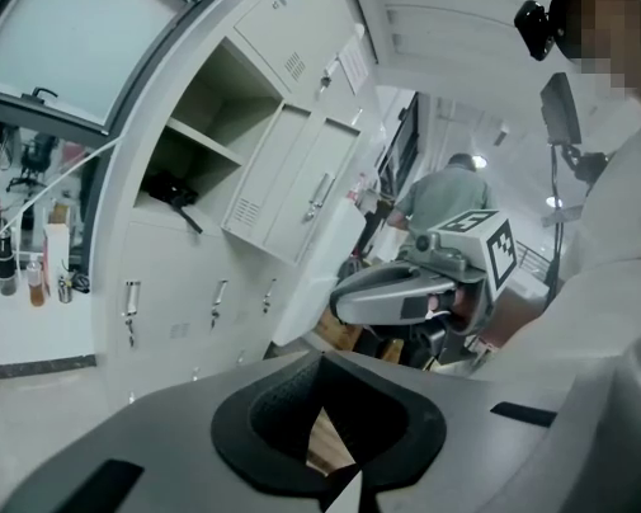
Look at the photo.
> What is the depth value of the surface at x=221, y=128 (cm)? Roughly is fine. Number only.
59
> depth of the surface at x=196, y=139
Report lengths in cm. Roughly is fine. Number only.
38
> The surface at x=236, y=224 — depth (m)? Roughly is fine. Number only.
0.52
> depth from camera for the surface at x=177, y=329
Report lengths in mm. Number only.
511
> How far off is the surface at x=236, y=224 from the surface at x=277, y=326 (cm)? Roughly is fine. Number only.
84
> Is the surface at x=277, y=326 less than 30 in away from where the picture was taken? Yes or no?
No
